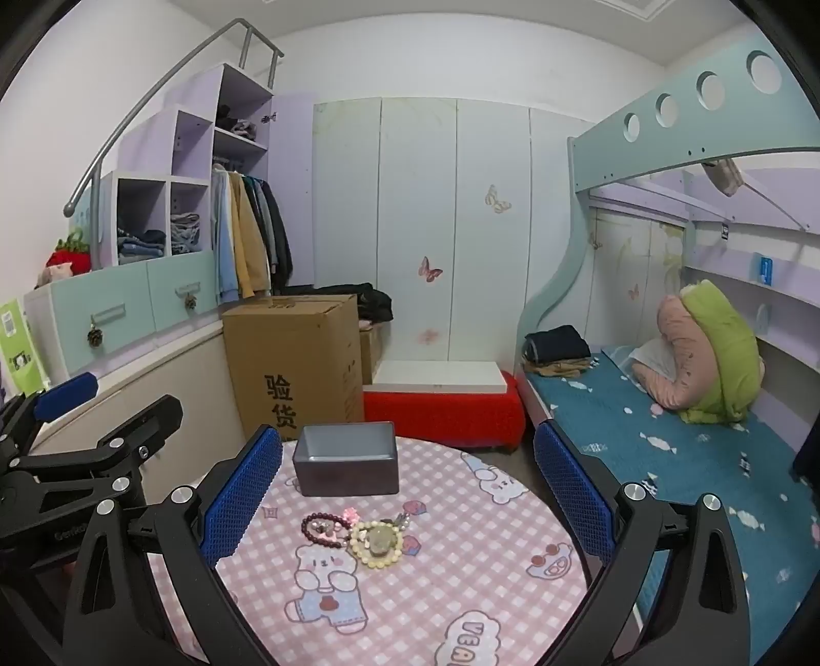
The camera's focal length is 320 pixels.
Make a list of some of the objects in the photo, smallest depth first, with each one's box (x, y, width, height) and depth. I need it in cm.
- gray rectangular box: [293, 422, 106, 75], 39.3 cm
- large cardboard box: [222, 296, 142, 144], 103.3 cm
- folded black clothing: [215, 105, 23, 27], 104.0 cm
- tan jacket: [229, 172, 42, 126], 118.4 cm
- tan jacket: [522, 358, 69, 20], 139.2 cm
- folded black clothing: [523, 325, 68, 40], 143.2 cm
- folded black clothing: [281, 283, 112, 40], 145.7 cm
- red storage bench: [364, 371, 162, 79], 146.2 cm
- large cardboard box: [360, 323, 25, 62], 146.9 cm
- black jacket: [261, 181, 32, 111], 150.1 cm

